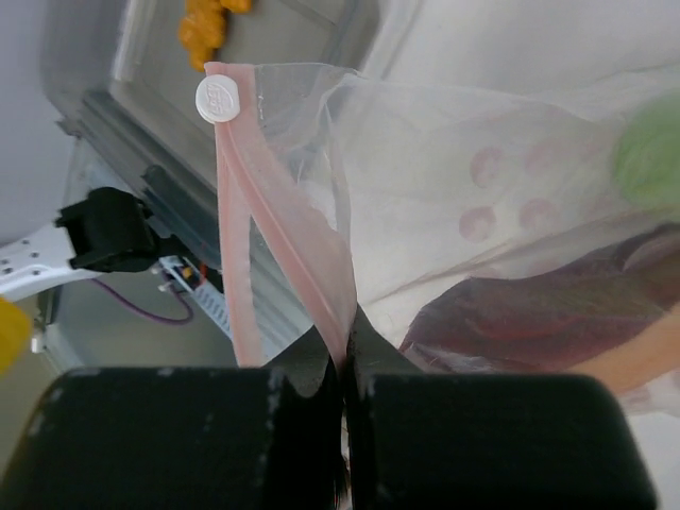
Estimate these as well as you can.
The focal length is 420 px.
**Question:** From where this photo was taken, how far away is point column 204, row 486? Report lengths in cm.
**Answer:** 3.5 cm

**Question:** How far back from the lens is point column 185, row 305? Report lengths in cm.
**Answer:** 55.4 cm

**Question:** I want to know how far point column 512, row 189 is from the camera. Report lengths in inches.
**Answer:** 12.8 in

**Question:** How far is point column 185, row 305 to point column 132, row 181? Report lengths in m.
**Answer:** 0.176 m

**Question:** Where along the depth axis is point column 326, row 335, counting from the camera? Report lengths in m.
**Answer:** 0.106 m

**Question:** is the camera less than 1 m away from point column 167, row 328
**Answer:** yes

